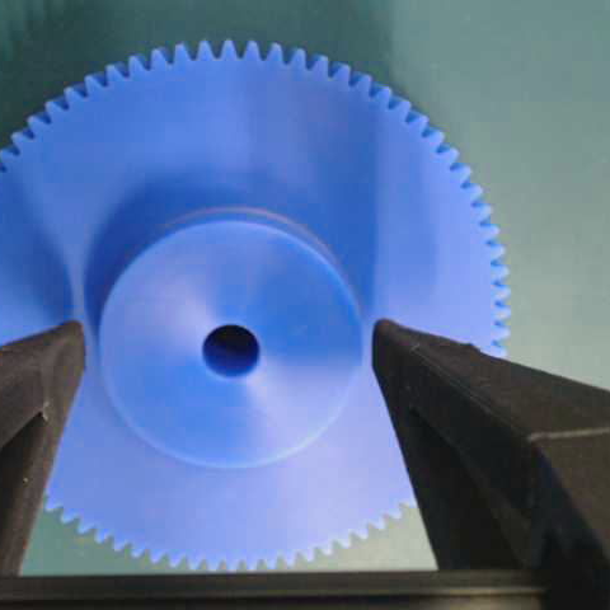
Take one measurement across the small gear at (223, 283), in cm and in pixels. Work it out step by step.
Actual size ≈ 11.6 cm
Endpoints: (93, 75), (372, 522)
Size in the image = √((372 − 93)² + (522 − 75)²) = 527 px
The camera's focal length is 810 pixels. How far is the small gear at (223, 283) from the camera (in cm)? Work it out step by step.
Depth = focal length × actual size ÷ size in the image = 810 × 11.6 ÷ 527 = 17.8 cm
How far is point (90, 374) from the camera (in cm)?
17.4
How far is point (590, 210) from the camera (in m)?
0.190
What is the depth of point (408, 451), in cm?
14.3
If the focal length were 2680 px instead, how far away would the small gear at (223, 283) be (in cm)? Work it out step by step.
Depth = focal length × actual size ÷ size in the image = 2680 × 11.6 ÷ 527 = 59.0 cm
